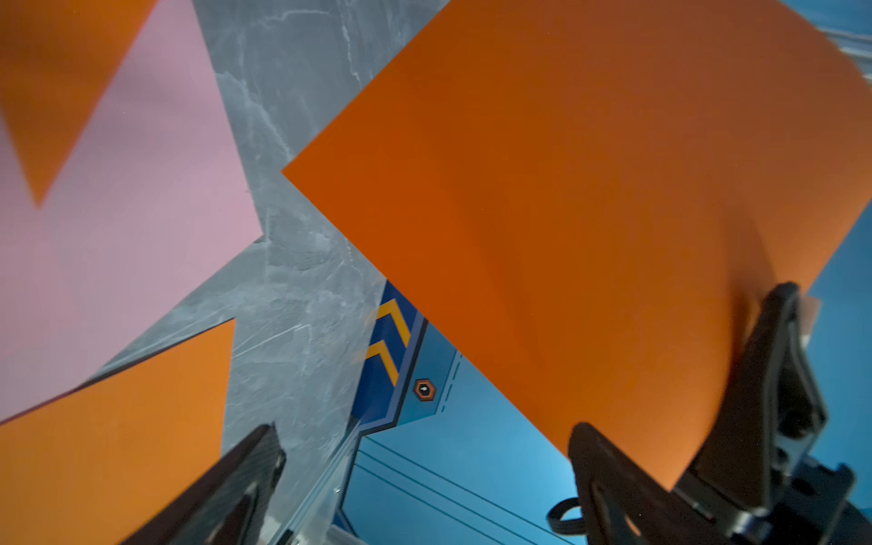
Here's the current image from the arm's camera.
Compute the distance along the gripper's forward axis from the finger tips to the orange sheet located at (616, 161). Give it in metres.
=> Something like 0.075 metres.
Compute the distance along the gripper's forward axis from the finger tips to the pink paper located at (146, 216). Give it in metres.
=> Something like 0.062 metres.
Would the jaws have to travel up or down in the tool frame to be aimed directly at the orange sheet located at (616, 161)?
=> In the gripper frame, pointing straight at the orange sheet located at (616, 161) requires the gripper to move up.
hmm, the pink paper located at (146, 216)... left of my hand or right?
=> That's left.
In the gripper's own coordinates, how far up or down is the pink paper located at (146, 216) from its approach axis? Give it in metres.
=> The up/down move of the end effector in its own frame that lines it up with the pink paper located at (146, 216) is 0.048 metres up.
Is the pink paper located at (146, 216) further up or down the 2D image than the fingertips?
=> In the 2D image, the pink paper located at (146, 216) appears further up.
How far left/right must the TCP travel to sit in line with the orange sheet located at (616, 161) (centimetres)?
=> For the orange sheet located at (616, 161): 8.2 centimetres right.
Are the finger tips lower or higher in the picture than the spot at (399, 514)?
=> In the picture, the finger tips appear higher than the spot at (399, 514).
